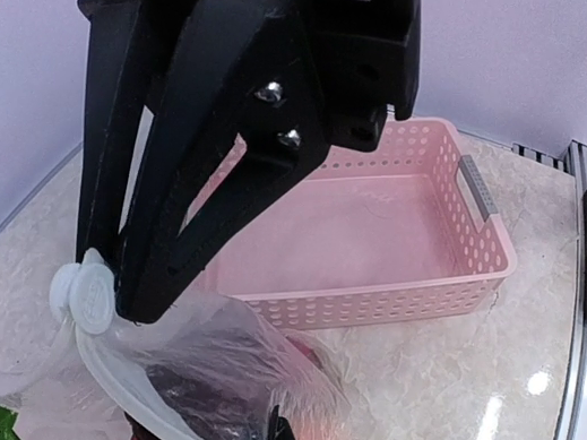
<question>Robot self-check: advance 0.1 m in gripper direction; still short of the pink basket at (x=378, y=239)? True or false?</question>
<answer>True</answer>
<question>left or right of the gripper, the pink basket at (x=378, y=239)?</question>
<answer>Right, no doubt.</answer>
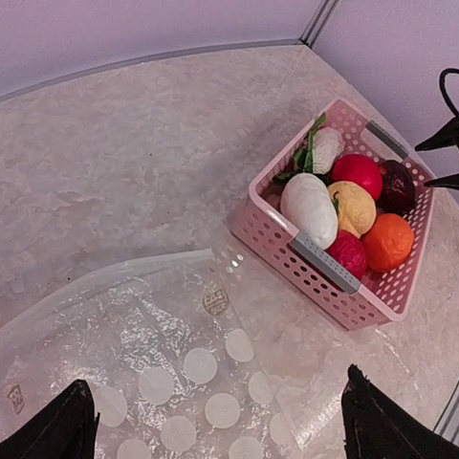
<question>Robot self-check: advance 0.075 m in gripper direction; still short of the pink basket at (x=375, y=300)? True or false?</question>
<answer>True</answer>
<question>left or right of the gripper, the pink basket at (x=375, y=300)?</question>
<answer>Right, no doubt.</answer>
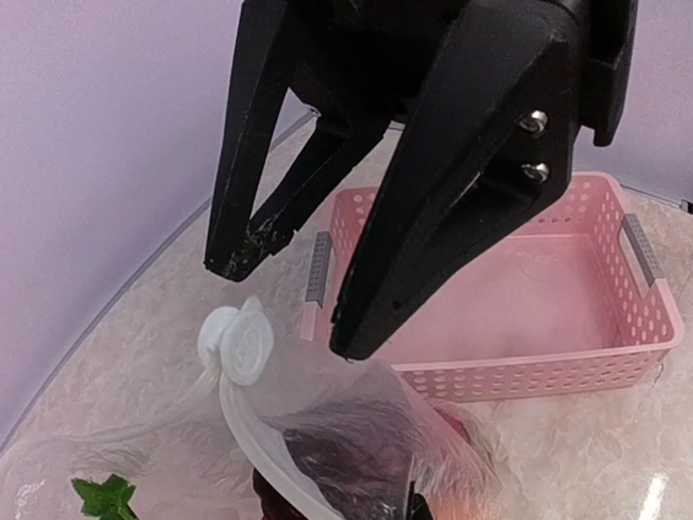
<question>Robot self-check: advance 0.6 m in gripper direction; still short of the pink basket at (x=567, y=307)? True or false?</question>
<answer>False</answer>
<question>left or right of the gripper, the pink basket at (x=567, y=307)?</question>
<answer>Right, no doubt.</answer>
